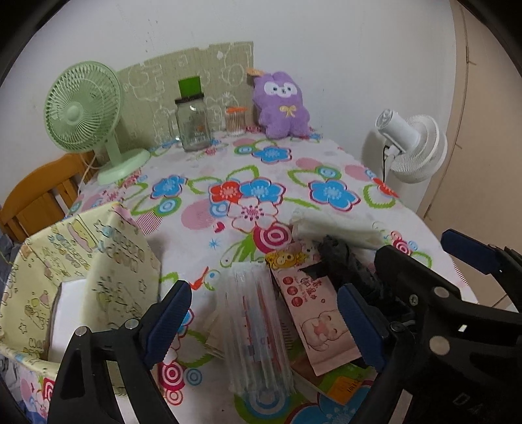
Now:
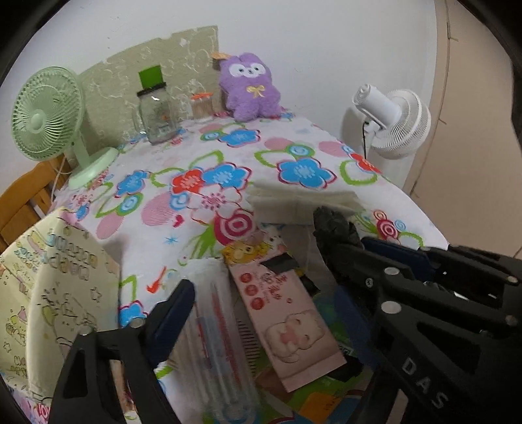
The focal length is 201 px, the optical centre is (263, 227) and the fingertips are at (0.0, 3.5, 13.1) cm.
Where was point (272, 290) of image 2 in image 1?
[310, 291]
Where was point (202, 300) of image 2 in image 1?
[248, 296]
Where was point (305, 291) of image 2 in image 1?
[335, 293]
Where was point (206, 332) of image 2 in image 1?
[252, 323]
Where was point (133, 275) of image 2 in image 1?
[174, 272]
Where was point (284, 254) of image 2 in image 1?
[319, 263]
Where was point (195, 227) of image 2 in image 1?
[236, 234]
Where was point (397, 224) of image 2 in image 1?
[410, 244]
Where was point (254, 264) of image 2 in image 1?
[294, 269]
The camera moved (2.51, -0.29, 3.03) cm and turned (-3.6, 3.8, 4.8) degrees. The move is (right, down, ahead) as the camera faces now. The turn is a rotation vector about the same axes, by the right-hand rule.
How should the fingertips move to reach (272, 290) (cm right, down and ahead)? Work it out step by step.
In image 1: (310, 291)
Lens distortion: too large to triangulate
Estimated depth ~ 12.6 cm
Right of the camera ~ 0.6 cm
Down from the camera ~ 4.1 cm
Offset = (right, down, depth) - fingertips = (0.6, 4.1, 12.6) - (0.0, 3.5, 13.1) = (0.6, 0.6, -0.5) cm
Would closing now pinch that exact spot? yes
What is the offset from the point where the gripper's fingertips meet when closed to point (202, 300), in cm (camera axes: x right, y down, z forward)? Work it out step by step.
In image 1: (248, 296)
Lens distortion: too large to triangulate
Estimated depth ~ 13.1 cm
Right of the camera ~ -4.3 cm
Down from the camera ~ 5.1 cm
Offset = (right, down, depth) - fingertips = (-4.3, 5.1, 13.1) - (0.0, 3.5, 13.1) = (-4.3, 1.6, 0.0) cm
Would closing now pinch that exact spot? maybe
